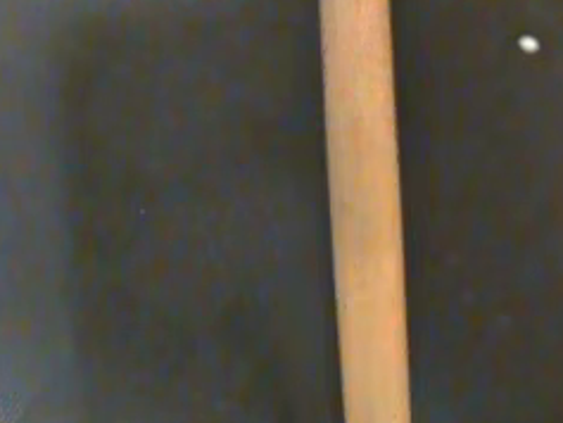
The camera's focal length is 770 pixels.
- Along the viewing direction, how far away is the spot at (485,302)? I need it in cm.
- 8.7cm
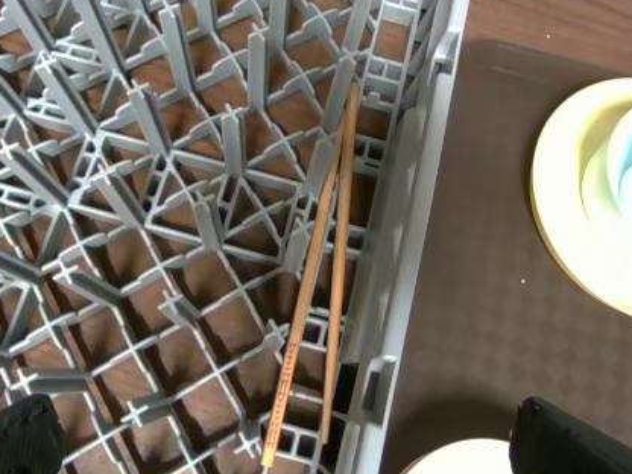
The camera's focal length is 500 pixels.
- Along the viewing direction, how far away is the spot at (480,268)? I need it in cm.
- 35.3cm
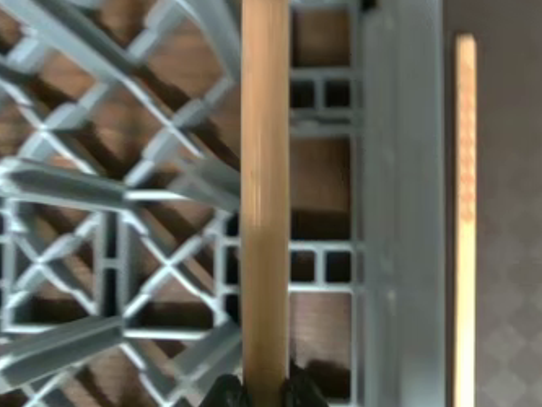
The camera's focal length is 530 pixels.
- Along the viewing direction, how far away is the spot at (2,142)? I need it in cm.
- 23.3cm
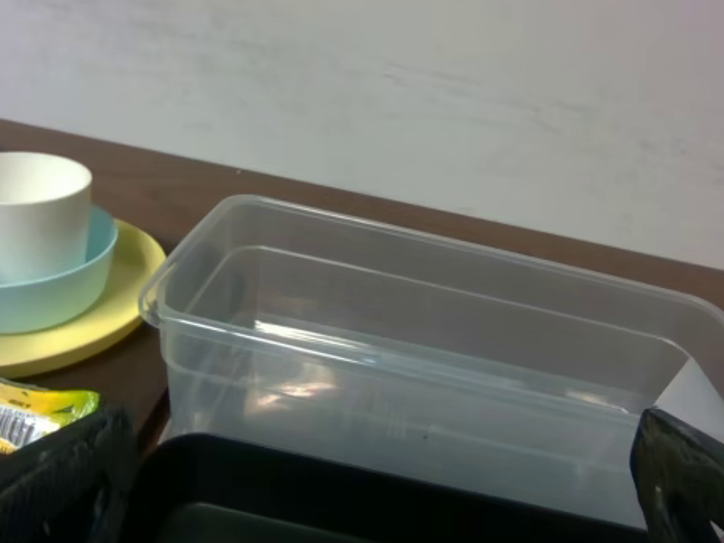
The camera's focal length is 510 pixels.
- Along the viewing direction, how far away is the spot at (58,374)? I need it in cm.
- 30.0cm
